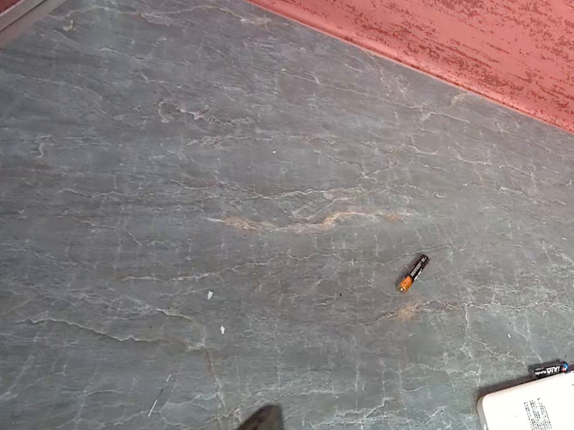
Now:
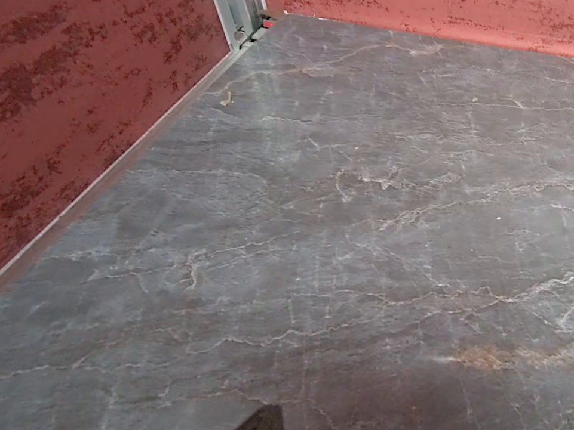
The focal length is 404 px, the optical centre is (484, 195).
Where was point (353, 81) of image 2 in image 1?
[186, 33]
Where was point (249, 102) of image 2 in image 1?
[89, 32]
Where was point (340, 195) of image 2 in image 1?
[160, 117]
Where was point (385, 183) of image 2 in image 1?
[197, 116]
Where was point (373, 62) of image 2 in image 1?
[206, 20]
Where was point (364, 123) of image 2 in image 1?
[189, 69]
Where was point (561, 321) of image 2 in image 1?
[294, 212]
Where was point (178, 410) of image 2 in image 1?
[32, 221]
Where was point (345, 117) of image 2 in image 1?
[174, 62]
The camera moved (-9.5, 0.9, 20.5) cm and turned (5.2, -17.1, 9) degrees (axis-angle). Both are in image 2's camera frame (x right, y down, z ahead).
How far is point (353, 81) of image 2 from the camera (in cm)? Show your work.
In image 1: (186, 33)
Lens distortion: small, but non-square pixels can throw off triangulation
Estimated depth ≈ 34.0 cm
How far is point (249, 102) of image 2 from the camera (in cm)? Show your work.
In image 1: (89, 32)
Lens distortion: small, but non-square pixels can throw off triangulation
Estimated depth ≈ 30.7 cm
